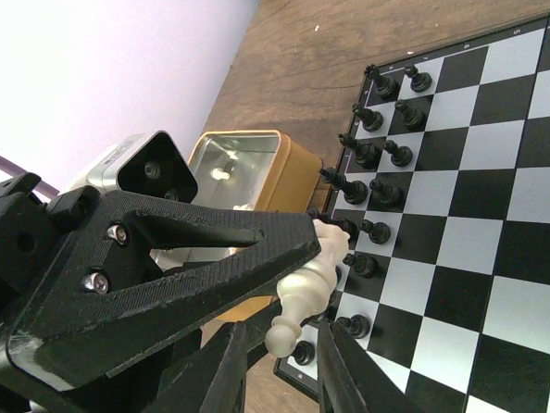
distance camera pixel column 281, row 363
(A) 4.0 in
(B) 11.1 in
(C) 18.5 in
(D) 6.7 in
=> (B)
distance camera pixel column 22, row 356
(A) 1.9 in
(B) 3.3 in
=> (B)
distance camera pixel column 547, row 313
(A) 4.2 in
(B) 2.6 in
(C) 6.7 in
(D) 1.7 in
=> (C)
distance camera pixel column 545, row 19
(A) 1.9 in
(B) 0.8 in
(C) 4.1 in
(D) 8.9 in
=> (D)
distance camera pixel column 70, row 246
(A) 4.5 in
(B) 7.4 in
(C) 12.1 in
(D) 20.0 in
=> (A)
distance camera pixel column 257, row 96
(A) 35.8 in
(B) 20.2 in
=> (B)
